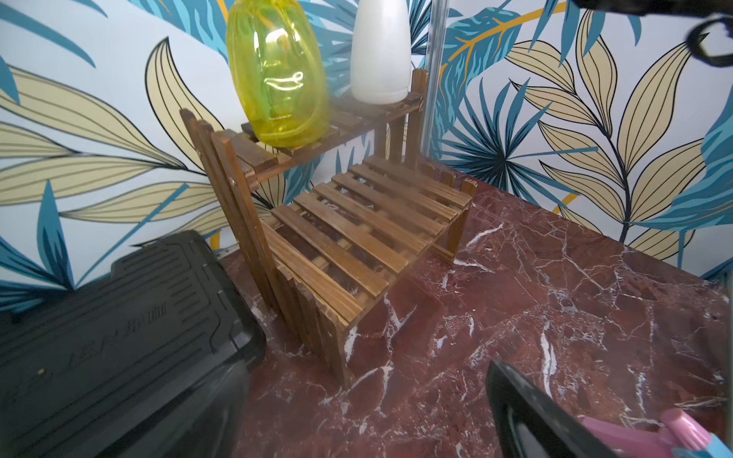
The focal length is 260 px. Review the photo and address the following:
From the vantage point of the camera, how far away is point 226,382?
86mm

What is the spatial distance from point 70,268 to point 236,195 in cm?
36.6

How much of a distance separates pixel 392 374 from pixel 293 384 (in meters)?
0.14

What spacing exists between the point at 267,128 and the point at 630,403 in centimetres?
54.8

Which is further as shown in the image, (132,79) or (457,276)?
(457,276)

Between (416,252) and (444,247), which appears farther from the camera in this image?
(444,247)

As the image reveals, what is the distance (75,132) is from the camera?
0.34 meters

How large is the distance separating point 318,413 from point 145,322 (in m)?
0.25

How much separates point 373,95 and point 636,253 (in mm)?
622

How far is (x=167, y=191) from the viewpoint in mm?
437

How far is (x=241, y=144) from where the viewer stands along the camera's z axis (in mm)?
263

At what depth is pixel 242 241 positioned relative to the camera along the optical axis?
0.33m

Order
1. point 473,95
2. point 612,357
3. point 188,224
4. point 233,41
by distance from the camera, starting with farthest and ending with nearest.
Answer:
point 473,95, point 188,224, point 612,357, point 233,41

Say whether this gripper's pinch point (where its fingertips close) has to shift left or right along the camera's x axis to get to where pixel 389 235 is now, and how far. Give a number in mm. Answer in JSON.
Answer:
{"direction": "right", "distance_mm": 32}

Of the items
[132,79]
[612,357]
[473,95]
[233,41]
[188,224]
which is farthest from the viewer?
[473,95]

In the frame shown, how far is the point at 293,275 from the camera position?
0.982 ft

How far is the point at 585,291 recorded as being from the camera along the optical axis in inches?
18.36

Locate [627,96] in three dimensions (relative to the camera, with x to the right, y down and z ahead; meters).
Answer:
(0.509, -0.240, 0.498)

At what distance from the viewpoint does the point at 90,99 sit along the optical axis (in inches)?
13.11

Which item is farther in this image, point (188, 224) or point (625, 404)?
point (188, 224)

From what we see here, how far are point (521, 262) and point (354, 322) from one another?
16.12 inches

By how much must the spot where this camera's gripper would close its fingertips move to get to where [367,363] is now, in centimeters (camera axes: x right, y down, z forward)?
(0.2, 13.5, 28.0)

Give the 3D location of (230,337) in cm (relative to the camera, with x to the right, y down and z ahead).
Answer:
(-17.1, 12.9, 32.1)

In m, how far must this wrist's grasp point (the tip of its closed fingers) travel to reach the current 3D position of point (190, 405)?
0.06

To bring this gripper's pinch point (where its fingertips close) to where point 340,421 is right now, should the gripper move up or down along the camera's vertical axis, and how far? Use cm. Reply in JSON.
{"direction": "down", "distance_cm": 17.9}

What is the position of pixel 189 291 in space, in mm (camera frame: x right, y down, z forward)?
(-256, 85, 370)

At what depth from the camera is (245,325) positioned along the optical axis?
337 mm
